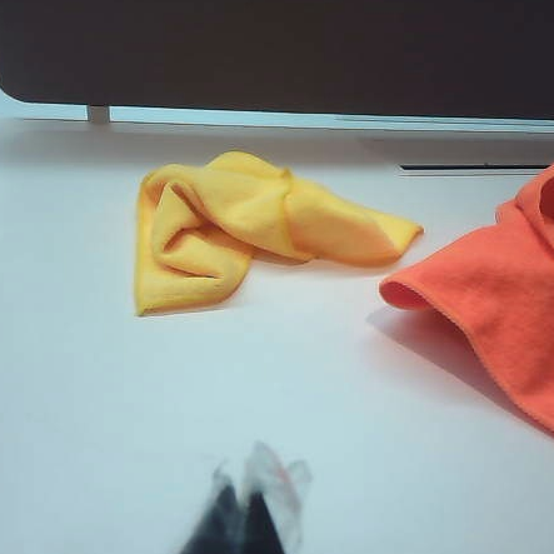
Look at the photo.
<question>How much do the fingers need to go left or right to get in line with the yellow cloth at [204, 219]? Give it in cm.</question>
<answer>Looks like 6 centimeters left.</answer>
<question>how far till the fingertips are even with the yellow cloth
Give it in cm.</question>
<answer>34 centimeters more.</answer>
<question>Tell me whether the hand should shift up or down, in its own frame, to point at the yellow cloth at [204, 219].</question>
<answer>Move the gripper down.</answer>
